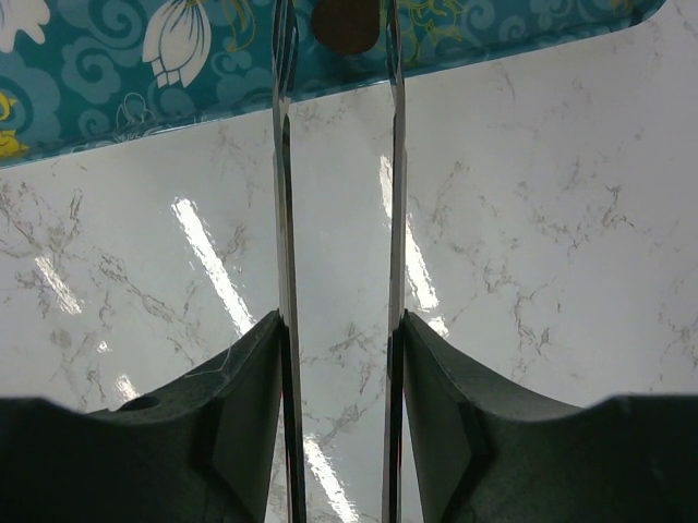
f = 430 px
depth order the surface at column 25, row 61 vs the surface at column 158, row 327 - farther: the surface at column 158, row 327
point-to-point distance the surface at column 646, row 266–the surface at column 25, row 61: 36.2 cm
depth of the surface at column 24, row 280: 25.2 cm
